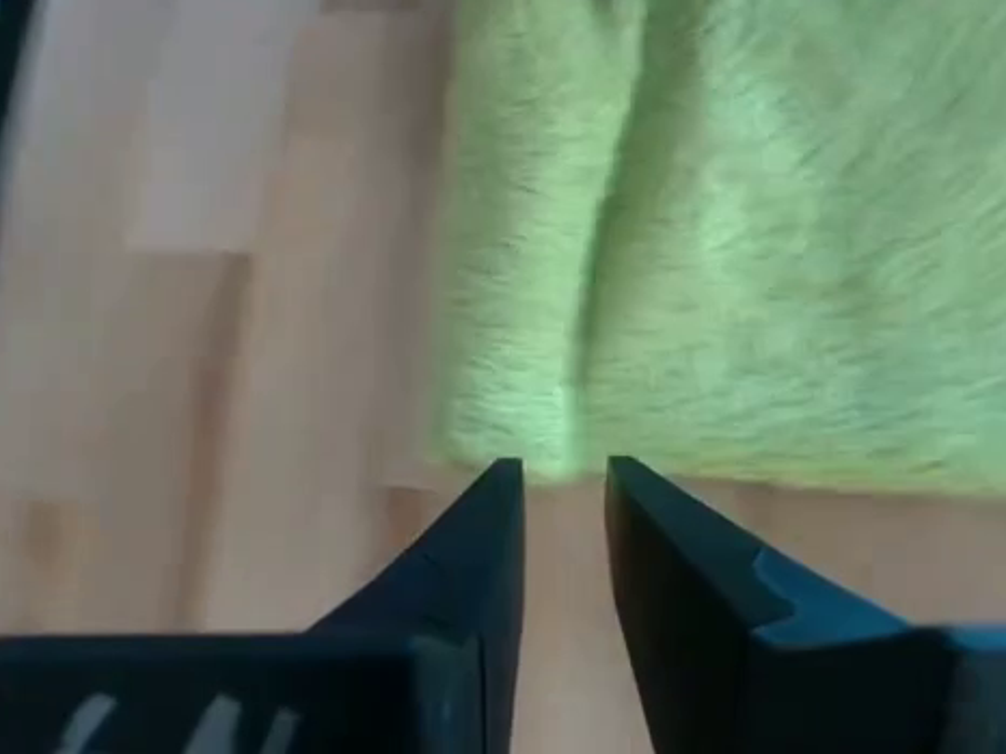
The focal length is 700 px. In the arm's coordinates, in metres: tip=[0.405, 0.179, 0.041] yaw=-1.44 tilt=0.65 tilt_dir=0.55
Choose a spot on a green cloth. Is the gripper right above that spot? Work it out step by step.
Green cloth: pixel (817, 184)
Going straight down, the gripper lands at: (603, 499)
Error right in the image ≈ 0.048 m
Error up in the image ≈ 0.066 m
Image right, in the arm's axes = (cos(yaw), sin(yaw)) = (cos(-1.44), sin(-1.44)) = (0.130, -0.991)
Image up, in the arm's axes = (-sin(yaw), cos(yaw)) = (0.991, 0.130)
Move = error right × image right + error up × image up = 0.048 × (0.130, -0.991) + 0.066 × (0.991, 0.130) = (0.072, -0.039) m
Target = tip + move = (0.405, 0.179) + (0.072, -0.039) = (0.477, 0.140) m
Distance to move = √(0.072² + (-0.039)²) = 0.082 m
Lined up (within 0.02 m)? 0.082 ≥ 0.02, so no
